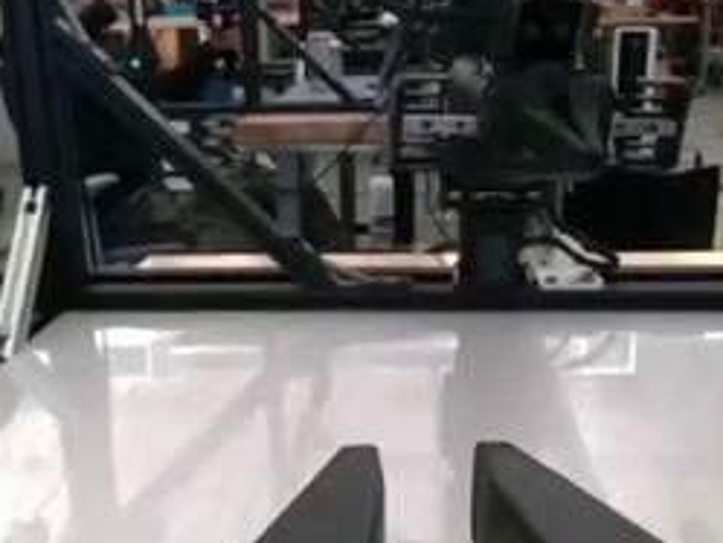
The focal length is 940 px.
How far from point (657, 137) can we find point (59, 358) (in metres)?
0.43

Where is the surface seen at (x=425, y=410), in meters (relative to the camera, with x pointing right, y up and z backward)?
(0.038, -0.085, -0.571)

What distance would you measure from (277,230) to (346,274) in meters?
0.07

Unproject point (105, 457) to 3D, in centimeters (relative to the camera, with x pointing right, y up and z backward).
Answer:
(-14.3, -10.4, -51.8)

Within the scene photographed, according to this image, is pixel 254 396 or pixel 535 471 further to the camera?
pixel 254 396

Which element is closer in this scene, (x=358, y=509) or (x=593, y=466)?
(x=358, y=509)

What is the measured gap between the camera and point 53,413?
0.58m

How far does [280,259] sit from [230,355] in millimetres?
136

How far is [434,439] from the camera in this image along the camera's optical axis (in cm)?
53.1

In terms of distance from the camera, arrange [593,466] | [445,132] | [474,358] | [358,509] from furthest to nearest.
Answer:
[474,358], [445,132], [593,466], [358,509]

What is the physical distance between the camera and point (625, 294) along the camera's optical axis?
0.75 meters

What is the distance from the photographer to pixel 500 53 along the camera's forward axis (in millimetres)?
575

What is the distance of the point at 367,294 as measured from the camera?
2.517ft

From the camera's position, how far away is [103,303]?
793 mm

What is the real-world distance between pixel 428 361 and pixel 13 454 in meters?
0.28

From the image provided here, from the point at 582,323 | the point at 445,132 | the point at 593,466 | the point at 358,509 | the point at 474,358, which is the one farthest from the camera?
the point at 582,323

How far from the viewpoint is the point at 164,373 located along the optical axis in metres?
0.64

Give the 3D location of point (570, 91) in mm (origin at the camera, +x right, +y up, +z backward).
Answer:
(119, 102, -553)

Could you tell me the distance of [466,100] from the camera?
22.38 inches

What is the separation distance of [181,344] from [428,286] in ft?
0.68

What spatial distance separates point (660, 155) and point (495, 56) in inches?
4.97

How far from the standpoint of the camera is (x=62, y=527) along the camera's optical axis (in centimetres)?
44.7

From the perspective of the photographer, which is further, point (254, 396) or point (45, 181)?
point (45, 181)
